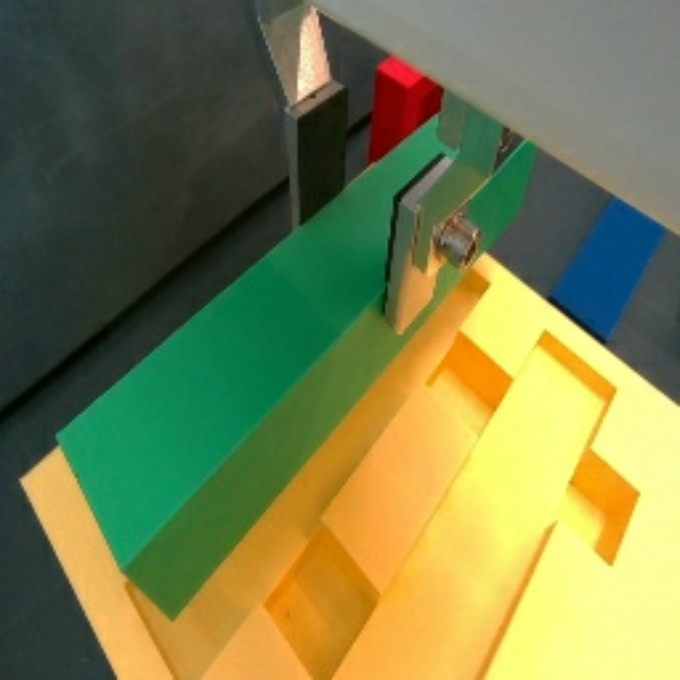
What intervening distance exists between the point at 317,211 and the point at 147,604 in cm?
13.2

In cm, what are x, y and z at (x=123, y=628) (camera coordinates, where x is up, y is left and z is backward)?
(-7.8, 7.6, -14.9)

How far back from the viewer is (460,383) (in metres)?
0.227

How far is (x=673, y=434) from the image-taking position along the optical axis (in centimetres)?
19.1

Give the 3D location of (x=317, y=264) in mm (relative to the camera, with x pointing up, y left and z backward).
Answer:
(19, 5, -137)

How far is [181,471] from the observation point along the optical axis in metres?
0.100

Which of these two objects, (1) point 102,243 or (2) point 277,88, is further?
(1) point 102,243

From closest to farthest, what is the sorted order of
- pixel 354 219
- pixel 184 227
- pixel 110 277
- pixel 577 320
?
pixel 354 219
pixel 577 320
pixel 110 277
pixel 184 227

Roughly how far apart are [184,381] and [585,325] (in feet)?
0.751

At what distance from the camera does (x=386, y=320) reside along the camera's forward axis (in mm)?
135

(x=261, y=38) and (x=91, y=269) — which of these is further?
(x=91, y=269)

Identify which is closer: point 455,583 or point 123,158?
point 455,583

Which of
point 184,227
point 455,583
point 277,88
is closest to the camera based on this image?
point 277,88

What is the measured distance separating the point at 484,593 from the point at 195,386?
132mm

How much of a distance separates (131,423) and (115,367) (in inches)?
6.96

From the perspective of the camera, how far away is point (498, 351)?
20.9 centimetres

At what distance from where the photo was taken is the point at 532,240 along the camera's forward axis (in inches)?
12.72

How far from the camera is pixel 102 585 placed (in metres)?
0.155

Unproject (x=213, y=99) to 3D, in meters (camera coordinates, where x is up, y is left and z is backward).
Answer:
(0.131, 0.085, -0.297)

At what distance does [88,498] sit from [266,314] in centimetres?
5.8

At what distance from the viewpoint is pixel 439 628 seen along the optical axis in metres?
0.161

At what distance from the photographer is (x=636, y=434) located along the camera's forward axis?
7.51 inches

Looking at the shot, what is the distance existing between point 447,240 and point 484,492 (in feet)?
0.374
